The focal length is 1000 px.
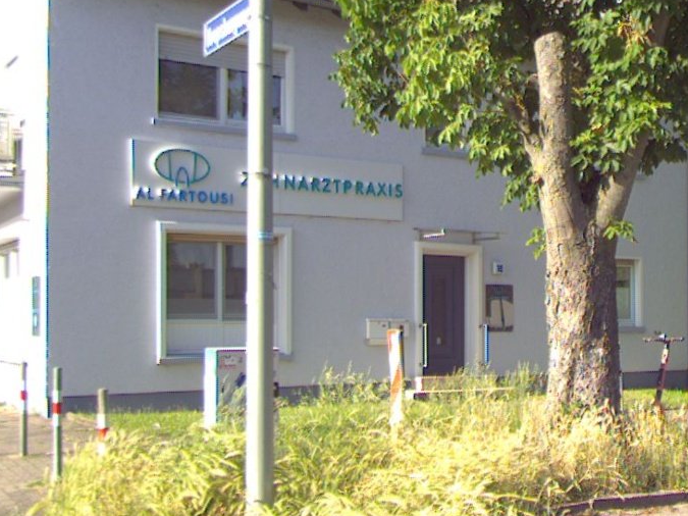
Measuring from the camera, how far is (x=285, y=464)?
6.92m

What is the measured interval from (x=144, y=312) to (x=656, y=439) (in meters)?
8.37

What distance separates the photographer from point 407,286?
1691cm

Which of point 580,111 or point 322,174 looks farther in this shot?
point 322,174

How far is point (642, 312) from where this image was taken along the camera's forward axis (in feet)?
64.0

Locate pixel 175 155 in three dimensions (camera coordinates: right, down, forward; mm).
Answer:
(-2393, -1424, 15053)

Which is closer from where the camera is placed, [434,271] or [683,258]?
[434,271]

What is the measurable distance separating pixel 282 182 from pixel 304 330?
2270 mm

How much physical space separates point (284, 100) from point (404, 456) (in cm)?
1005

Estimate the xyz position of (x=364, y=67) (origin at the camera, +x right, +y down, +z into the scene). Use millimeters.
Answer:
(247, -1945, 10827)

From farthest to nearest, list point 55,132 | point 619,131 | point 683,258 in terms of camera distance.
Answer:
1. point 683,258
2. point 55,132
3. point 619,131

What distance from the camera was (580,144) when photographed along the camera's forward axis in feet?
28.2

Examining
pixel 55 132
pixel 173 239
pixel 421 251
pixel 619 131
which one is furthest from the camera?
pixel 421 251

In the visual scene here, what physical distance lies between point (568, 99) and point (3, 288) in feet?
40.4

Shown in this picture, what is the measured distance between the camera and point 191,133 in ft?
50.0

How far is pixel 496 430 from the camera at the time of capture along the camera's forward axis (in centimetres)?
763

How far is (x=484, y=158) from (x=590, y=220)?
165cm

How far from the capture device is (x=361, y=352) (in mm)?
16436

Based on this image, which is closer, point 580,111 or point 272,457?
point 272,457

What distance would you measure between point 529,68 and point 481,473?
13.2ft

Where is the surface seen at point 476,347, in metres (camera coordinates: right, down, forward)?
(2.35, 1.51, 17.47)

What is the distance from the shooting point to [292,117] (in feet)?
52.5

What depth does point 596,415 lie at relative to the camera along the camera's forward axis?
8.61 meters
